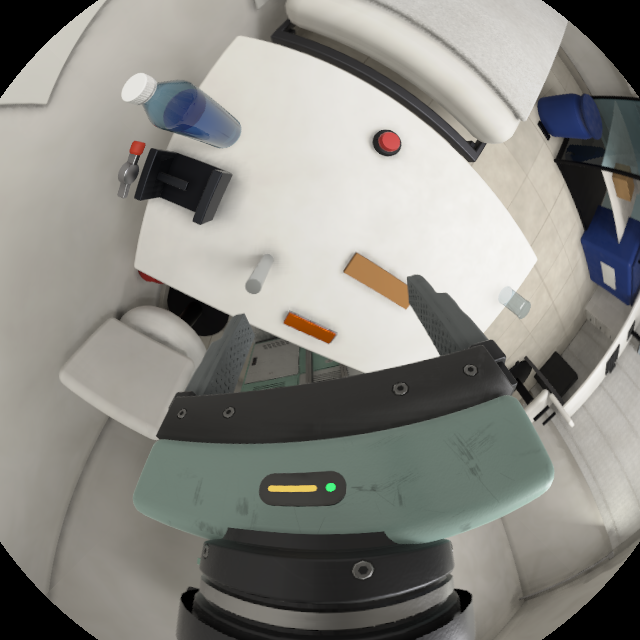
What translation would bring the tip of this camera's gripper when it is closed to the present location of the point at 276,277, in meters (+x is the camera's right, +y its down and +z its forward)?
(-0.096, -0.082, 0.336)

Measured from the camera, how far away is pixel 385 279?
488 millimetres

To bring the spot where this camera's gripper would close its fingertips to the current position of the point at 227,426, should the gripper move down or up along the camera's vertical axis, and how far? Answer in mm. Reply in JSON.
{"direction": "down", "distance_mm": 39}

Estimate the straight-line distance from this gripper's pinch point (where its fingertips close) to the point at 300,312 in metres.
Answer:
0.387

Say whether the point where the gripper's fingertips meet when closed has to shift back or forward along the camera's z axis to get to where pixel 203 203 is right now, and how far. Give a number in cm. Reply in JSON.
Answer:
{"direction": "forward", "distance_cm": 17.7}

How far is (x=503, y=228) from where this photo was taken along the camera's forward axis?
43.1 centimetres

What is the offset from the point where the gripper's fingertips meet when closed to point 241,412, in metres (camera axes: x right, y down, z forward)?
(-0.027, 0.036, -0.089)

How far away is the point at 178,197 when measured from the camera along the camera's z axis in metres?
0.366

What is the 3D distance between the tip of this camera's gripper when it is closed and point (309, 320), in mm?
391

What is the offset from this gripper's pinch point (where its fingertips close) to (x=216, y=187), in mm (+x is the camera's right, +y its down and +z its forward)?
(-175, -211, 167)

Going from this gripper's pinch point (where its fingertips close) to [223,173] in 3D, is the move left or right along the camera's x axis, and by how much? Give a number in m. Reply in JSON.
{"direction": "left", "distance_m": 0.163}

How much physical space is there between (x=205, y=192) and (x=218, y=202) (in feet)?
0.173

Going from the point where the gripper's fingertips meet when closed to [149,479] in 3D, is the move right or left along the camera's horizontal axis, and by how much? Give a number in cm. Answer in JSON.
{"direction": "left", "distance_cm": 5.4}

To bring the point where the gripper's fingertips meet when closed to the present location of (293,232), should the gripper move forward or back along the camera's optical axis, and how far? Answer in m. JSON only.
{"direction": "forward", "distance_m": 0.287}

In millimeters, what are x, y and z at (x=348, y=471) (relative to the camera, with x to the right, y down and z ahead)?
(6, 31, 41)

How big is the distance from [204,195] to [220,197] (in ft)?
0.159

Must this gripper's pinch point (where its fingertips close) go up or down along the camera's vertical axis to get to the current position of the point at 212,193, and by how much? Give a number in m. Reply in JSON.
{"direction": "up", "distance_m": 0.202}

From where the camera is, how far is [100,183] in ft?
1.139

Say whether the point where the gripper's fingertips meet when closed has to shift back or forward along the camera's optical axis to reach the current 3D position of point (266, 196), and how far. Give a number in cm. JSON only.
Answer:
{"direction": "forward", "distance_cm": 24.6}

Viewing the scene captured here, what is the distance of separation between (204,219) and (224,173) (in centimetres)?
8.8
